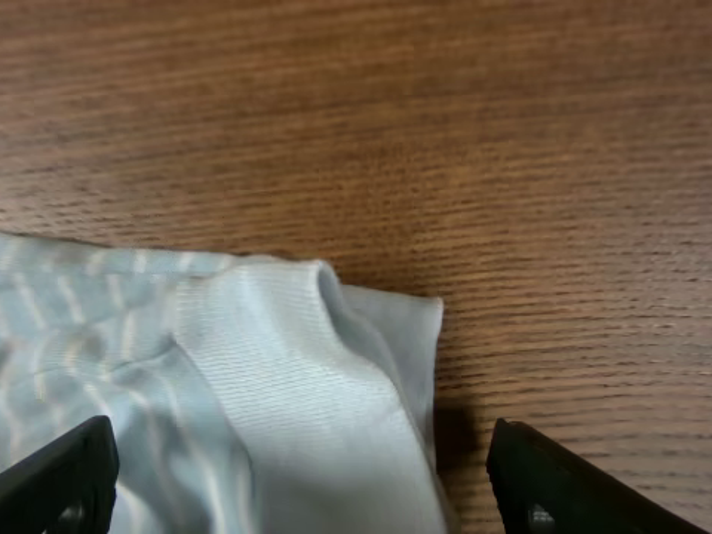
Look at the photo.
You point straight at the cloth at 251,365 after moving 0.013 meters left and 0.011 meters up.
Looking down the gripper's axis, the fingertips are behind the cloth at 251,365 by 0.010 meters.
